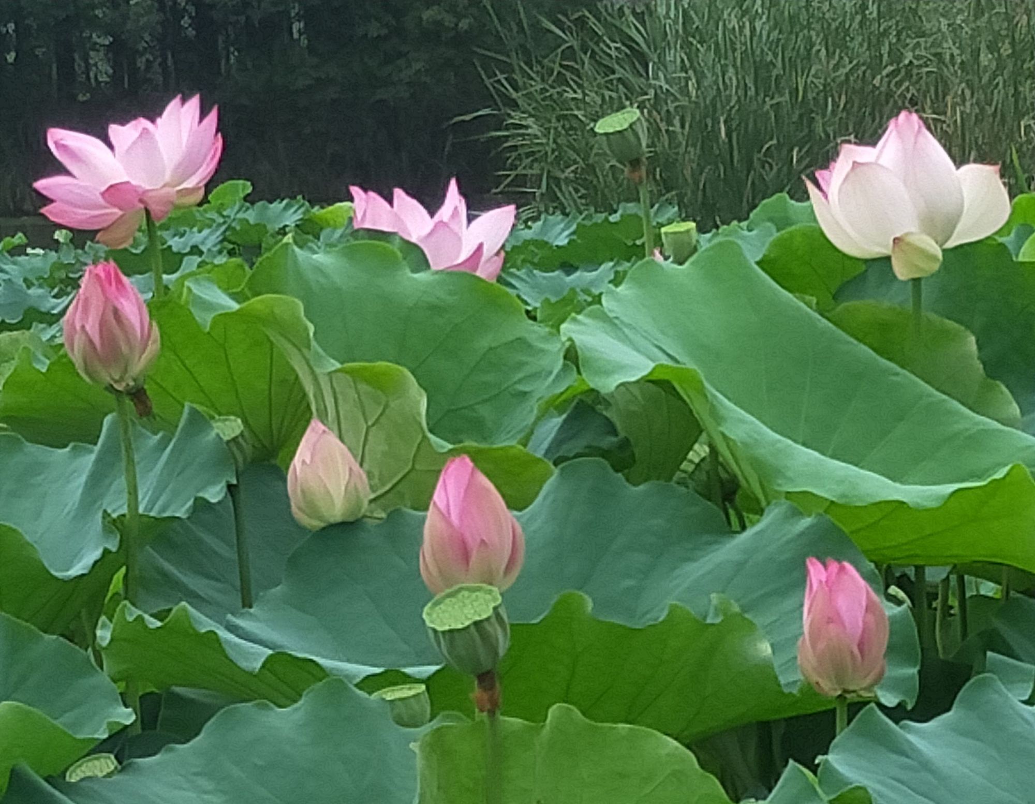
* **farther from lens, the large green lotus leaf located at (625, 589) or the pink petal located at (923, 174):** The pink petal.
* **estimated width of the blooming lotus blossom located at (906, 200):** 0.19m.
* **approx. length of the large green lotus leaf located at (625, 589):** 0.55m.
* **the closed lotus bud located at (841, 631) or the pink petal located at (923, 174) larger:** The pink petal.
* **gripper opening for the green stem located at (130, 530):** 0.01m.
